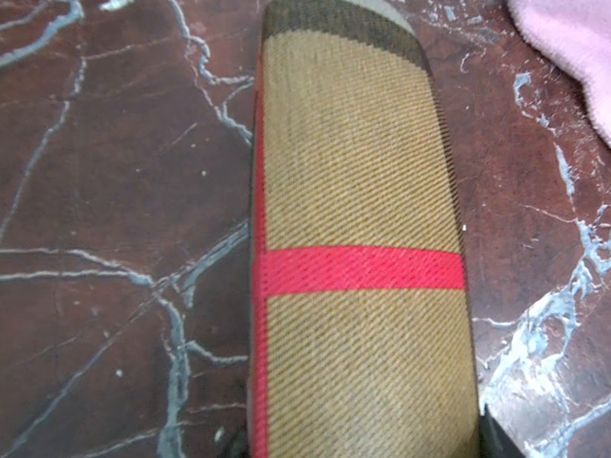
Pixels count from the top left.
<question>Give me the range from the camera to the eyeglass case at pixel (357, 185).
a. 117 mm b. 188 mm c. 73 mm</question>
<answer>c</answer>
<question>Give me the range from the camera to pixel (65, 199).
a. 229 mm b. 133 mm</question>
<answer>b</answer>
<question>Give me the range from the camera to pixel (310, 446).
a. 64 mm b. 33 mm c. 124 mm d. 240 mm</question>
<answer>a</answer>
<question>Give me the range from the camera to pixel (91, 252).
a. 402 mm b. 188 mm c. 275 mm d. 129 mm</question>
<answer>d</answer>
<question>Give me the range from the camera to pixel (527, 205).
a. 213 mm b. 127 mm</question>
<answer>b</answer>
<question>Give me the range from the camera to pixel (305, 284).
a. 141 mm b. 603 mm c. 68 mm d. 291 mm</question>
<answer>c</answer>
